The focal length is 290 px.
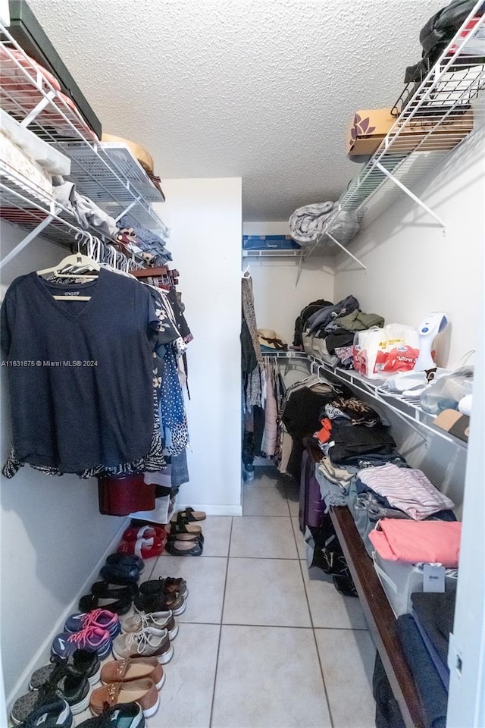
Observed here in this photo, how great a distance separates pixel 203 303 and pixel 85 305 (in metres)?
1.12

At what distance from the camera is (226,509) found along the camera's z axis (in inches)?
84.6

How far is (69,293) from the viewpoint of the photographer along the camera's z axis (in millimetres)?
985

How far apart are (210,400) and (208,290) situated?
2.56 feet

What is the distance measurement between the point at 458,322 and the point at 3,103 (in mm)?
1553

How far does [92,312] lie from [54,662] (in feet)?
4.56

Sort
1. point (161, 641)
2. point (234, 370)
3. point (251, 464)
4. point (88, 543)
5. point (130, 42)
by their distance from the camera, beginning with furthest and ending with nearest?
1. point (251, 464)
2. point (234, 370)
3. point (88, 543)
4. point (161, 641)
5. point (130, 42)

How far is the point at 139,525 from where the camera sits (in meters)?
1.98

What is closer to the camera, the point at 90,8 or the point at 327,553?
the point at 90,8

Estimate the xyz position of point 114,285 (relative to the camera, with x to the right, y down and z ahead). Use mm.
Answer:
(-448, -273, 1016)

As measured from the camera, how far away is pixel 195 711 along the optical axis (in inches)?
40.2

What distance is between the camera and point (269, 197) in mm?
2189

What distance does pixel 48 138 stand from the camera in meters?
1.00

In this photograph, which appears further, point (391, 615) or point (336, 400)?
point (336, 400)

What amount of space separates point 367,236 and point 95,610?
252 cm

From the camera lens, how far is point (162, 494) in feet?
5.65

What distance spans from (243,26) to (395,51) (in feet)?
1.79

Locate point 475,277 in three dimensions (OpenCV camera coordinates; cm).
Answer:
(77, -28, 96)

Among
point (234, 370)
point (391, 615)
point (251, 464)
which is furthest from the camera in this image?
point (251, 464)

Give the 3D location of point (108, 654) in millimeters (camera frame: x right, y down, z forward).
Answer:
(-553, 1201, 1204)

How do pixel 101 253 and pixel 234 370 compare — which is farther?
pixel 234 370

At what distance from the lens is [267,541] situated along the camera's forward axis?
6.13 ft

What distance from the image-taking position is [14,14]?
650 mm
